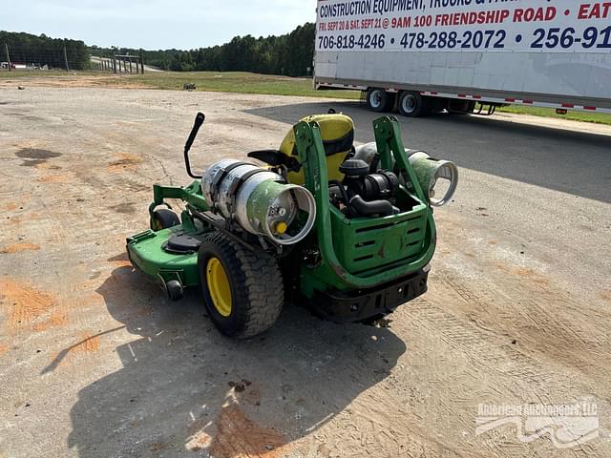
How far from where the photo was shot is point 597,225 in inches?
228

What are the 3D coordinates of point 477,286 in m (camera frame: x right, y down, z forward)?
(1.54, 0.52, 4.26)

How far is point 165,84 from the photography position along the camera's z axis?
26219mm

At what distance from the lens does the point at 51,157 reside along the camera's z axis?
8602mm

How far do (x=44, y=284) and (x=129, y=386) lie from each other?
1.79 m

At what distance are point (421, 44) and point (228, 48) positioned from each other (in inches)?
2583

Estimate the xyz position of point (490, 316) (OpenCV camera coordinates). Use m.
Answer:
(1.47, 0.70, 3.80)

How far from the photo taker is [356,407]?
279cm

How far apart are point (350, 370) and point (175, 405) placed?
111cm

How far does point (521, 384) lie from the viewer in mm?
3025

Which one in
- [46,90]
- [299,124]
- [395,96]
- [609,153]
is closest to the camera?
[299,124]

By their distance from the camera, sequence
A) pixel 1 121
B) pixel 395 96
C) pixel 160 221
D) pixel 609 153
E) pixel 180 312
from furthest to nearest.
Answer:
1. pixel 395 96
2. pixel 1 121
3. pixel 609 153
4. pixel 160 221
5. pixel 180 312

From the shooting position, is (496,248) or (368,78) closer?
(496,248)

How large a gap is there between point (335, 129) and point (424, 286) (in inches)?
50.3

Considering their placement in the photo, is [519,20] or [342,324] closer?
[342,324]

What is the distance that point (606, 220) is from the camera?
595 centimetres

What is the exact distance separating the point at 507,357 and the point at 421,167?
4.88ft

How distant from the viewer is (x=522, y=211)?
6.27 metres

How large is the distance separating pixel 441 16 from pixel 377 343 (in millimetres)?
12687

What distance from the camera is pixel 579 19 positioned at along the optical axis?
10.7 m

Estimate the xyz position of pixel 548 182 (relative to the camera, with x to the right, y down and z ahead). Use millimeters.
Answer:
(3917, -746, 7691)

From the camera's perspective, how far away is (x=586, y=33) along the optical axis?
10672mm
